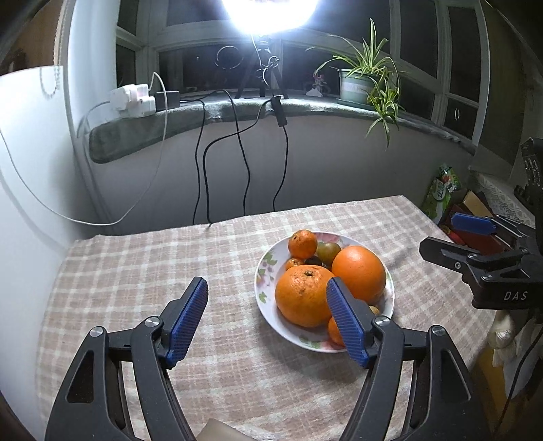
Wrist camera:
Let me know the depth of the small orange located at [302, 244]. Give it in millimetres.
261 millimetres
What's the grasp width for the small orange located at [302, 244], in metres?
0.038 metres
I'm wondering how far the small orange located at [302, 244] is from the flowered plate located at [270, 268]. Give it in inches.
2.0 inches
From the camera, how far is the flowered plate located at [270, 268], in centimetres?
26.1 centimetres
